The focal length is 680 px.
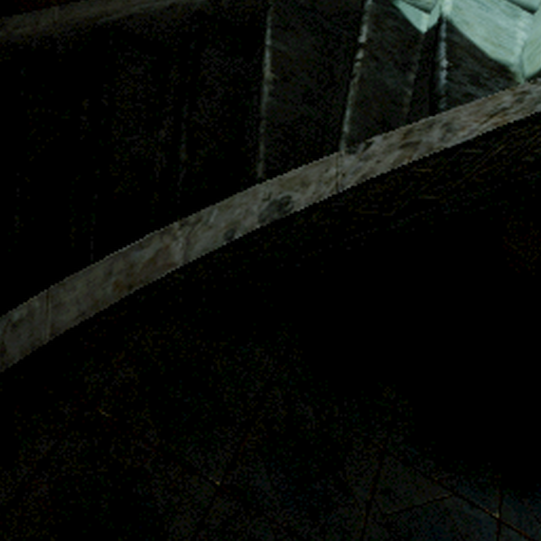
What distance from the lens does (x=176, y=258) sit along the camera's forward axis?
7.38 feet

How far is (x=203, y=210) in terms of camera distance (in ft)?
7.72

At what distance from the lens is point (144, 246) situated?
94.6 inches

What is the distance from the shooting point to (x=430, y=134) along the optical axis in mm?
1934

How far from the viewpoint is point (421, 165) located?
1873mm

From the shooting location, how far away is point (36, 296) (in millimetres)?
2564

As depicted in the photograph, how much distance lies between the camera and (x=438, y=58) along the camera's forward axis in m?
2.56
